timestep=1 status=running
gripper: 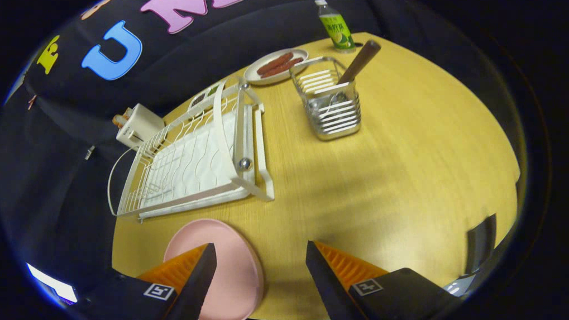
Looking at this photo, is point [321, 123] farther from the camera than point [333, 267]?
Yes.

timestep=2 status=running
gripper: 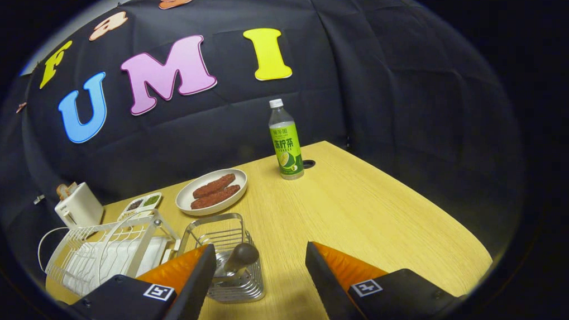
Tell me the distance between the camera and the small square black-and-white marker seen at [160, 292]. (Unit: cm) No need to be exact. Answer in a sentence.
The small square black-and-white marker seen at [160, 292] sits about 5 centimetres away.

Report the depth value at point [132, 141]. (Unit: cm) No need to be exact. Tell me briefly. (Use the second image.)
53 centimetres or so.

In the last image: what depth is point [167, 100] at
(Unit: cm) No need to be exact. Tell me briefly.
The depth is 55 centimetres.

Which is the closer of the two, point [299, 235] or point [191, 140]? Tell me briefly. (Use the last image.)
Point [299, 235].

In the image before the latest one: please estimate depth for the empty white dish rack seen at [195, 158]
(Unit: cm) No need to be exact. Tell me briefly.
Depth: 40 centimetres.

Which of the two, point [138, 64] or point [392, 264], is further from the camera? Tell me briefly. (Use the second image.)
Point [138, 64] lies farther out.

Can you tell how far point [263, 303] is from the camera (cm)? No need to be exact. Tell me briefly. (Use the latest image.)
It's roughly 15 centimetres from the lens.

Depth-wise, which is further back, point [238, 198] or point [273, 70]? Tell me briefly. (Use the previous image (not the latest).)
Point [273, 70].

